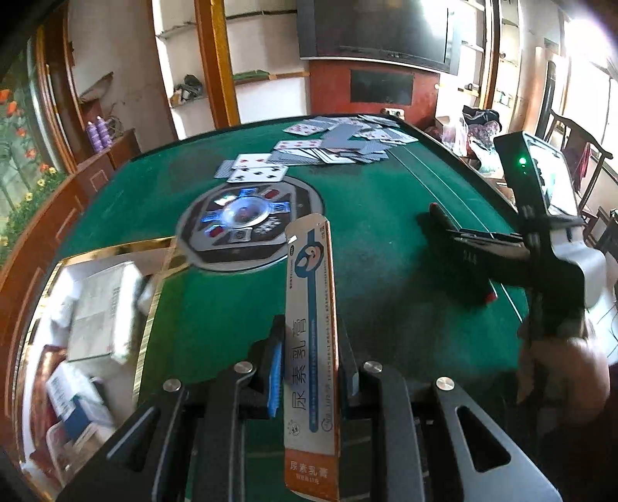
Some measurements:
| straight-line distance the long narrow ointment box near (309, 278) to the green felt table near (386, 290) | 119 millimetres |
| the green felt table near (386, 290) z-depth | 207 millimetres |
| larger camera distance the long narrow ointment box near (309, 278) or the surface at (376, 382) | the long narrow ointment box near (309, 278) |
| more distant of the surface at (107, 241) / the surface at (190, 115) | the surface at (190, 115) |
| measured depth of the surface at (442, 125) | 1400 millimetres |
